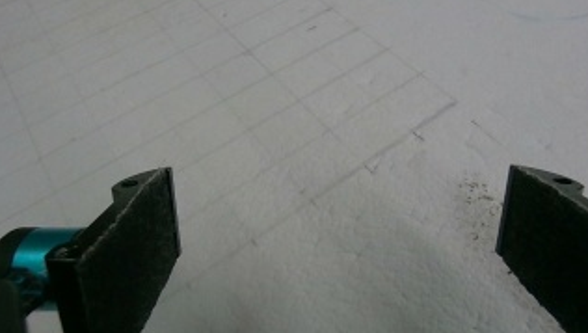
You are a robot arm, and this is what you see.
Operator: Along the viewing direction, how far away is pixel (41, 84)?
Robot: about 180 mm
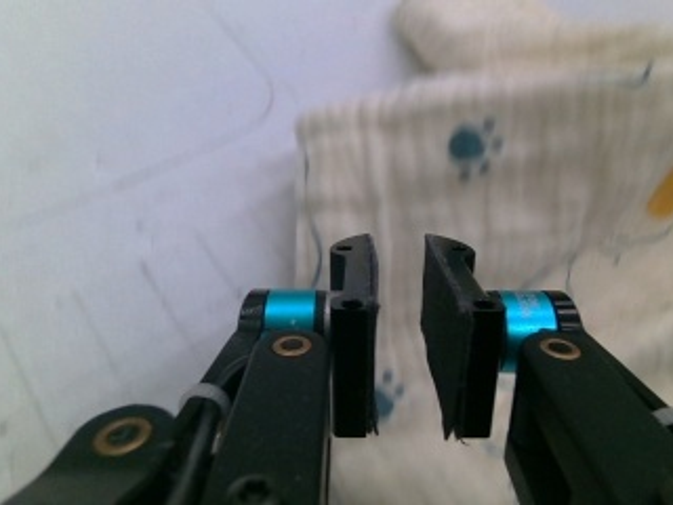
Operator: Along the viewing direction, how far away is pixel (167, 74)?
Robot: about 186 mm
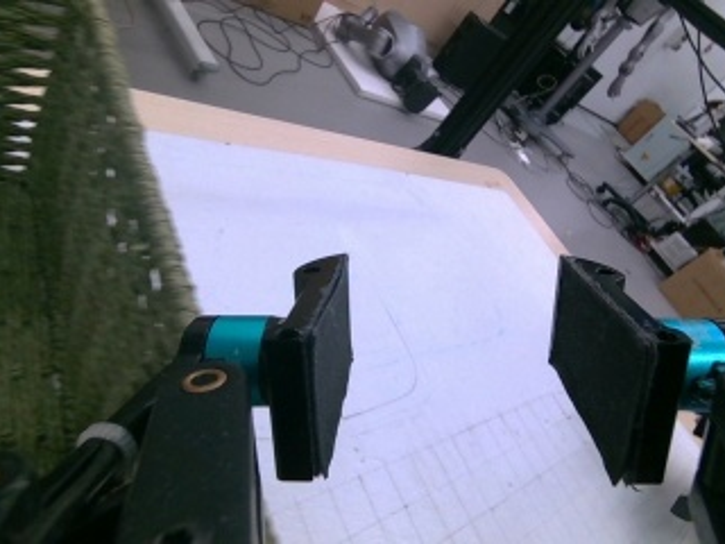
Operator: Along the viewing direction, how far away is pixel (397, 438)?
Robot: about 289 mm
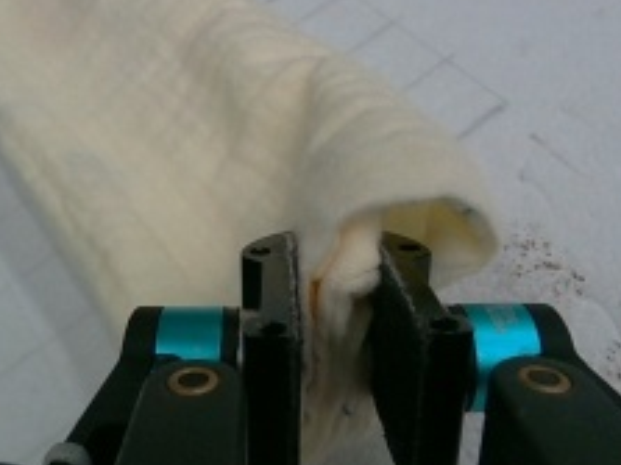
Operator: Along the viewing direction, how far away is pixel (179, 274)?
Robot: about 117 mm
